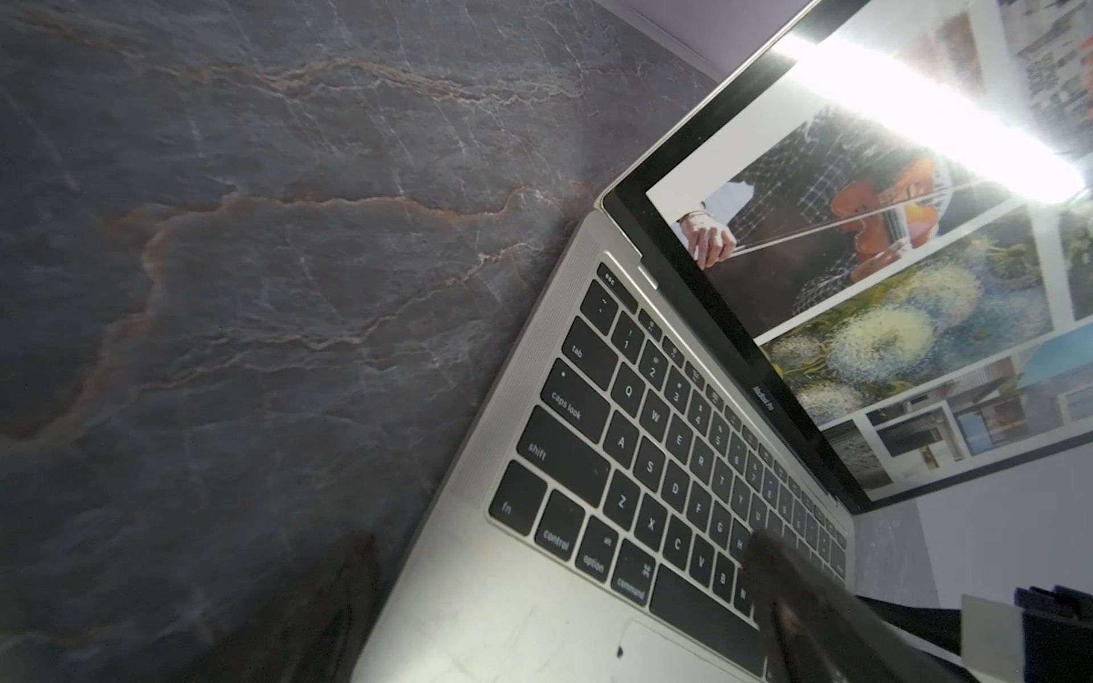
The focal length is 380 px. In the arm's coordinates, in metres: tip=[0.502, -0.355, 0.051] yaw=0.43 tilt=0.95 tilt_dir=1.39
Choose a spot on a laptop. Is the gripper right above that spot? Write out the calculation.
Laptop: pixel (503, 608)
Going straight down, the gripper lands at: (499, 536)
Offset right in the picture ≈ 0.002 m
Offset up in the picture ≈ -0.017 m
Picture right, in the arm's axes = (cos(yaw), sin(yaw)) = (cos(0.43), sin(0.43)) = (0.909, 0.417)
Picture up, in the arm's axes = (-sin(yaw), cos(yaw)) = (-0.417, 0.909)
Move = offset right × picture right + offset up × picture up = 0.002 × (0.909, 0.417) + (-0.017) × (-0.417, 0.909) = (0.009, -0.015) m
Target = tip + move = (0.502, -0.355) + (0.009, -0.015) = (0.511, -0.370) m
Distance to move = √(0.009² + (-0.015)²) = 0.017 m
Lined up (within 0.02 m)? 0.017 < 0.02, so yes
